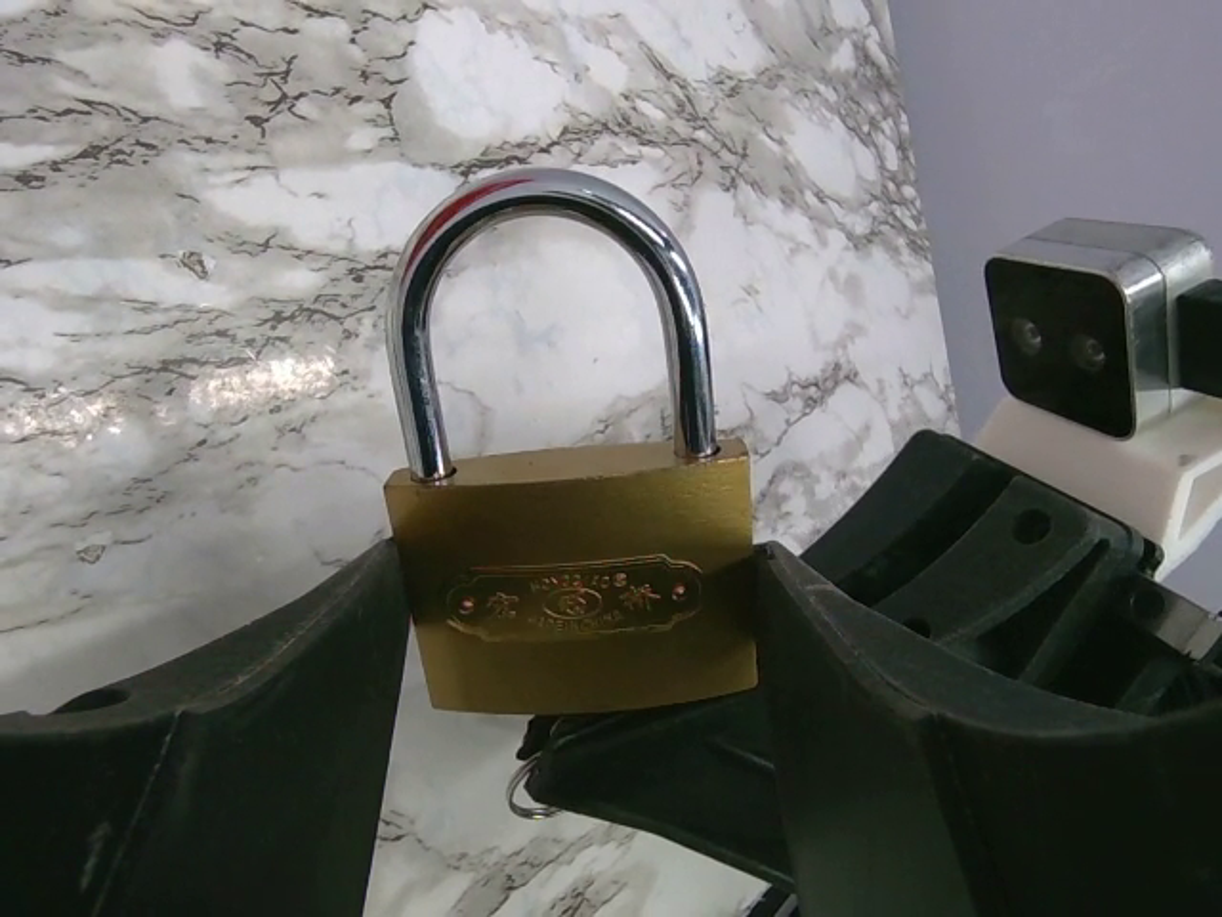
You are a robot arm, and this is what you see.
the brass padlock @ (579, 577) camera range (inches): 5.4
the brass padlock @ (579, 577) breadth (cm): 5.5
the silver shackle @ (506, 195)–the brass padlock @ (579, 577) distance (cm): 6.7
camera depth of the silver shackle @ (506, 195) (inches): 4.7
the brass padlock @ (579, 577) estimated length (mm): 98
